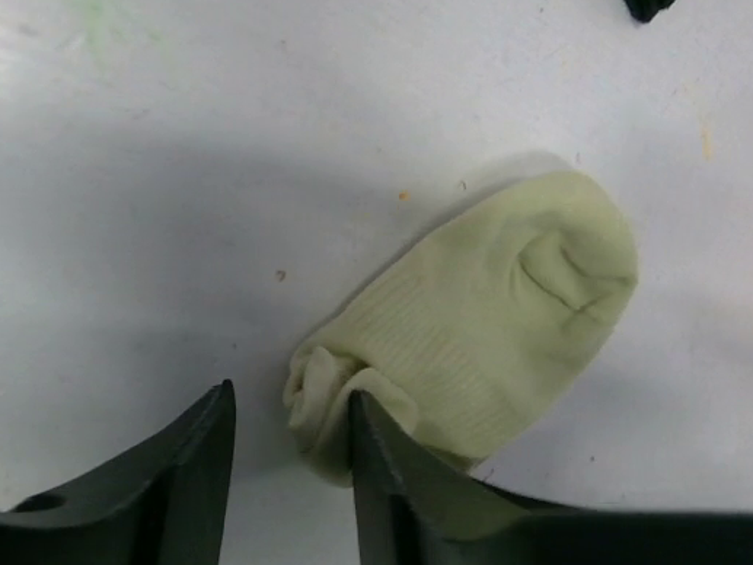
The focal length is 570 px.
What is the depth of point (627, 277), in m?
0.184
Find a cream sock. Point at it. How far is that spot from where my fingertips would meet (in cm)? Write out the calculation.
Where the fingertips would meet: at (292, 400), depth ~ 14.9 cm
Cream sock: at (478, 331), depth ~ 17.7 cm
Forward = object depth - fingertip depth = 17.7 - 14.9 = 2.8 cm
Right of the fingertips ~ 5.6 cm
Down from the fingertips ~ -1.8 cm
Straight-line distance = sqrt(forward**2 + right**2 + down**2) = sqrt(2.8**2 + 5.6**2 + (-1.8)**2) = 6.5 cm
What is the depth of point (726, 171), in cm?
23.1
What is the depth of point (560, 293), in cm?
18.3
